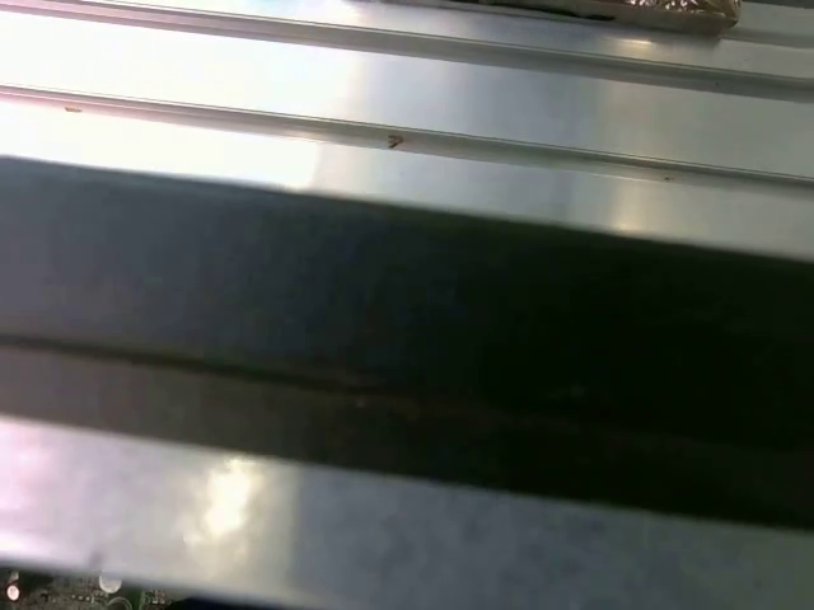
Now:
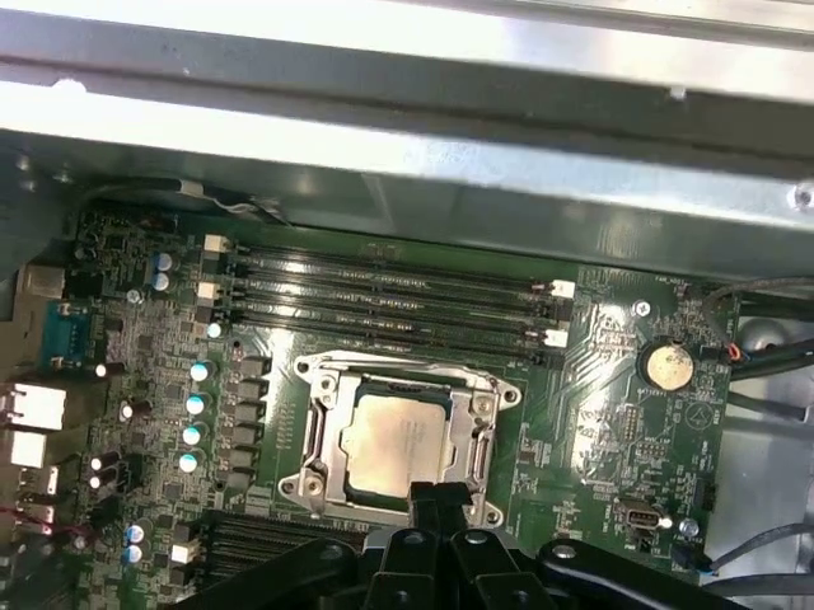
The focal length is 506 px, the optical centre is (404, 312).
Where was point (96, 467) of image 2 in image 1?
out of view
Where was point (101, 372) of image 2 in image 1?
out of view
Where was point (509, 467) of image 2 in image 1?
out of view
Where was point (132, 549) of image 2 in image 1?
out of view
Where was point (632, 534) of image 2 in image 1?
out of view
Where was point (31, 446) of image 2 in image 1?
out of view
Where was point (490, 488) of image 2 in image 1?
out of view
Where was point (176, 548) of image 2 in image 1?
out of view
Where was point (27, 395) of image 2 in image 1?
out of view
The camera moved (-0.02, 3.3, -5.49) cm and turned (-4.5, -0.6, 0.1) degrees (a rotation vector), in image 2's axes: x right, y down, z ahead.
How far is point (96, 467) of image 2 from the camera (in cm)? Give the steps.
Same point in image 1: out of view, so can't triangulate
Depth by eye ≈ 22.3 cm
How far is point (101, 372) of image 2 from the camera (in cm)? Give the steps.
Same point in image 1: out of view, so can't triangulate
Depth by eye ≈ 22.2 cm
